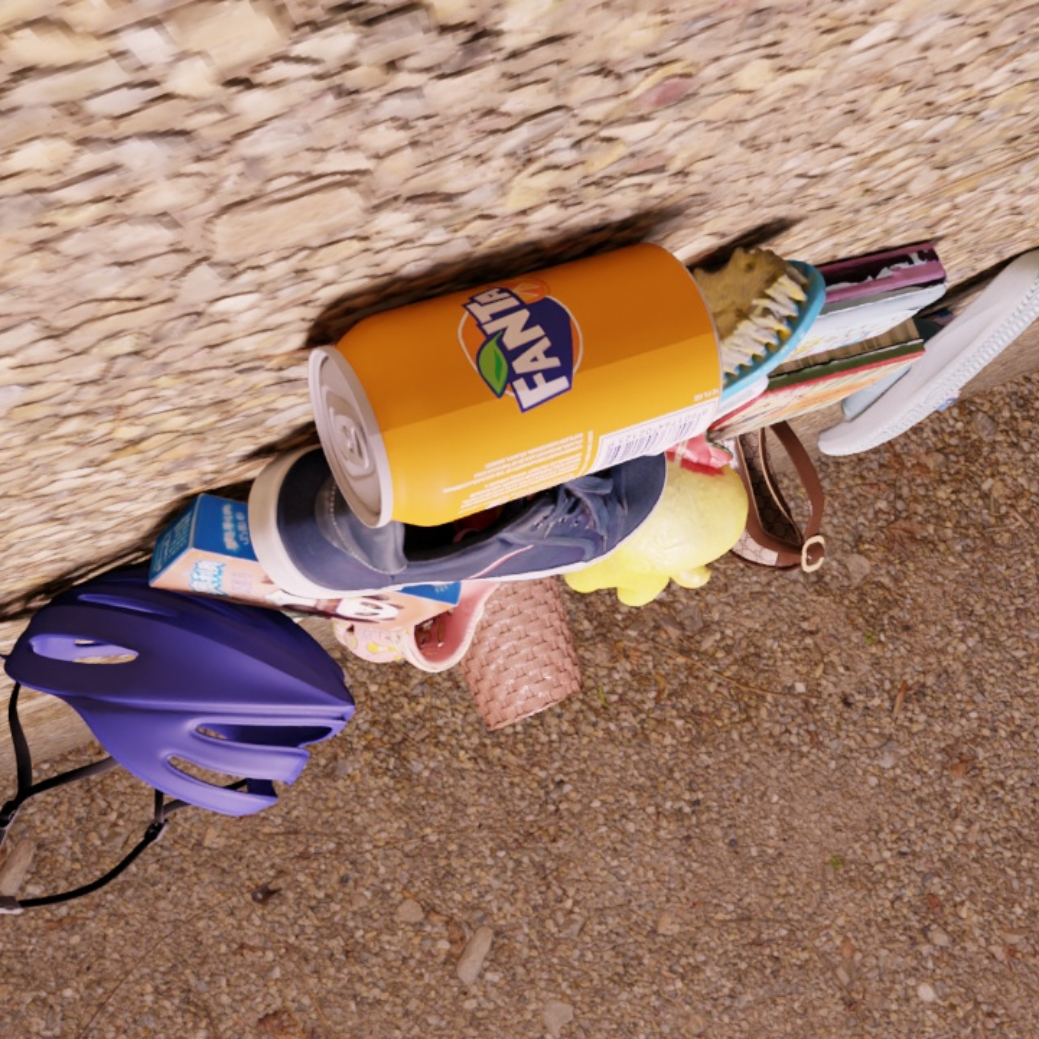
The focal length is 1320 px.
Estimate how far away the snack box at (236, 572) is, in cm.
73.7
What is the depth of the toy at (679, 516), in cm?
92.9
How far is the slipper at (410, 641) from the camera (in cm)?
105.9
